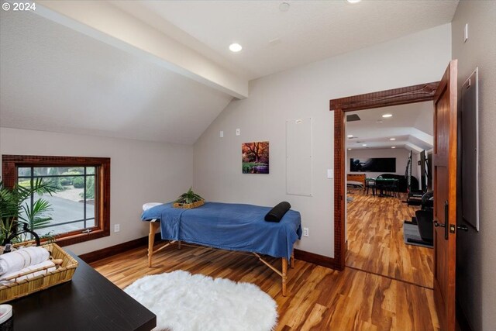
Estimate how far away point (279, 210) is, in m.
2.438
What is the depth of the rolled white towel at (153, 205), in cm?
308.8
